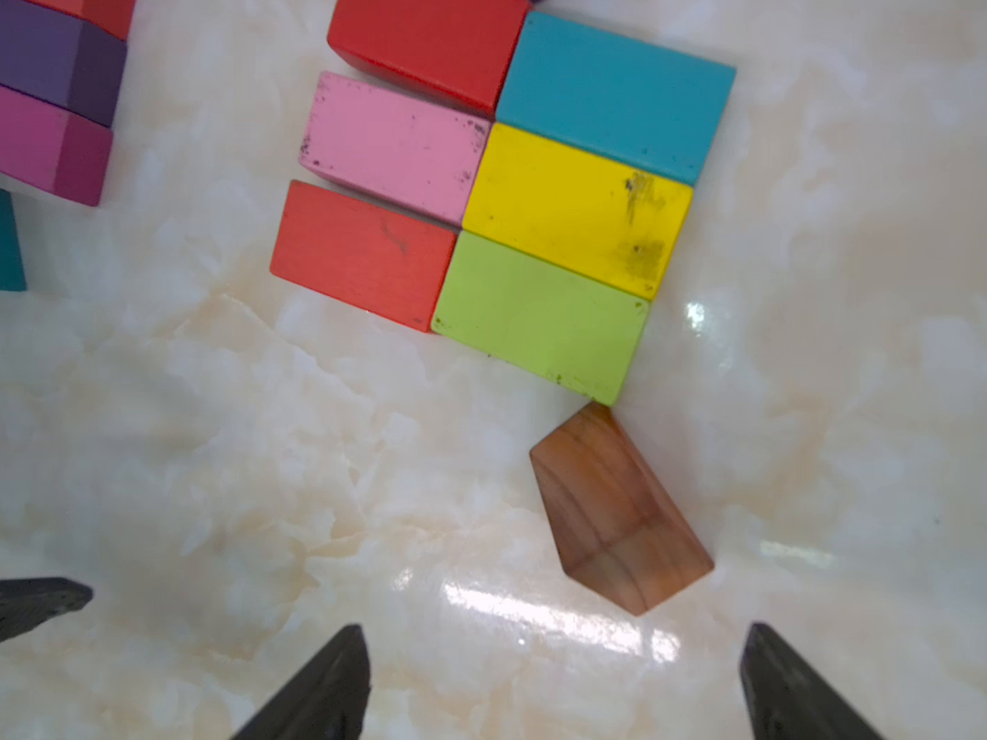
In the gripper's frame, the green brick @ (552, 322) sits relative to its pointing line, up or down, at 0.04 m up.
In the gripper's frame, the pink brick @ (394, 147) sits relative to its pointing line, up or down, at 0.09 m up.
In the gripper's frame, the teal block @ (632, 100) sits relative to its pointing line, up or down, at 0.10 m up.
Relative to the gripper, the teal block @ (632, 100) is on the right.
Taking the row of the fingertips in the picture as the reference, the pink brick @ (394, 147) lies above it.
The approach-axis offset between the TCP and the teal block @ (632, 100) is 0.08 m.
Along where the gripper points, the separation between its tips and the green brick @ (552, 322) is 0.07 m.
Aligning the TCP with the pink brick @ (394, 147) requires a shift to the left.
